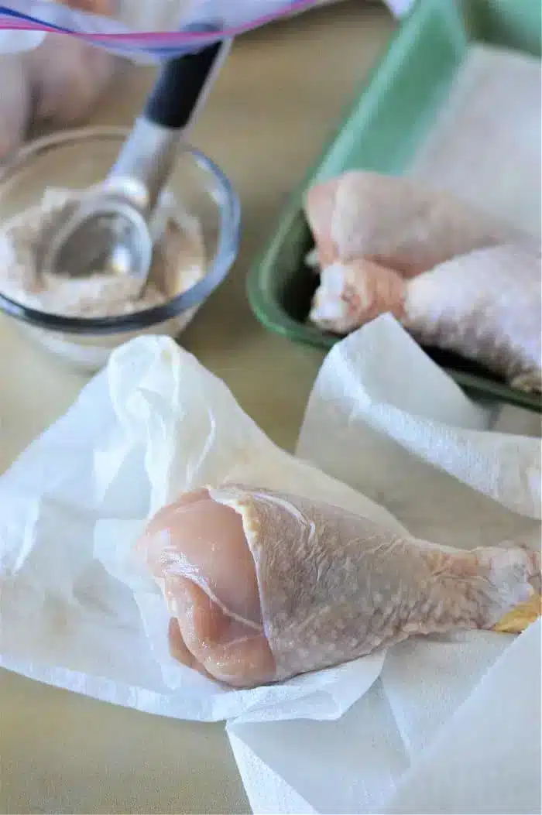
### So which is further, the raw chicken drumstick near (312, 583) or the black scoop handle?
The black scoop handle.

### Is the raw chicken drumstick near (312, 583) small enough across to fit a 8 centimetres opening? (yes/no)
Yes.

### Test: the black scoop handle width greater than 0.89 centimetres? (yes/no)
Yes.

